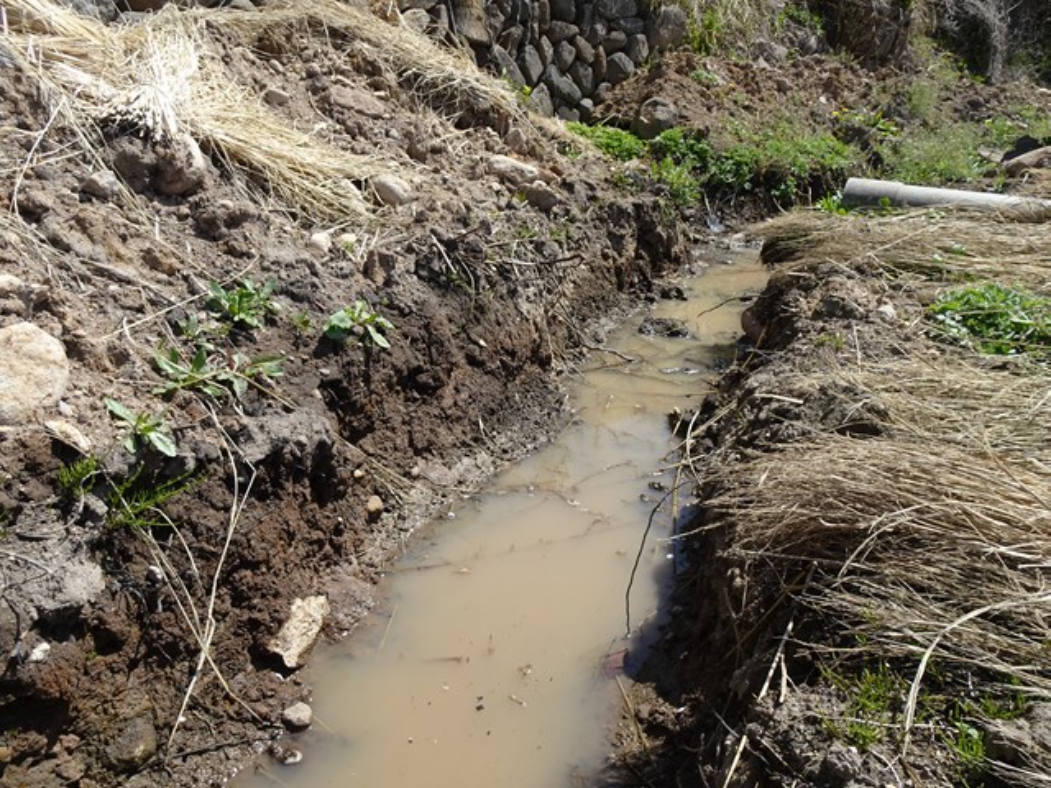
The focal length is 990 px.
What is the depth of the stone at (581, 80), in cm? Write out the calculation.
Edge pixels: (573, 62), (593, 91)
Physical span ≈ 32.6 cm
Apparent span = √((593 - 573)² + (91 - 62)²) = 35 px
Depth = focal length · physical span / apparent span = 990 · 32.6 / 35 = 922.1 cm
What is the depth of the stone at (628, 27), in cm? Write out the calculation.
Edge pixels: (611, 26), (643, 20)
Physical span ≈ 31.8 cm
Apparent span = √((643 - 611)² + (26 - 20)²) = 33 px
Depth = focal length · physical span / apparent span = 990 · 31.8 / 33 = 954.0 cm
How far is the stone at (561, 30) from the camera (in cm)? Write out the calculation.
Edge pixels: (546, 32), (579, 32)
Physical span ≈ 29.9 cm
Apparent span = 579 - 546 = 33 px
Depth = focal length · physical span / apparent span = 990 · 29.9 / 33 = 897.0 cm
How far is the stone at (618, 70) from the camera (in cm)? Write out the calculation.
Edge pixels: (617, 51), (617, 83)
Physical span ≈ 31.2 cm
Apparent span = 83 - 51 = 32 px
Depth = focal length · physical span / apparent span = 990 · 31.2 / 32 = 965.2 cm
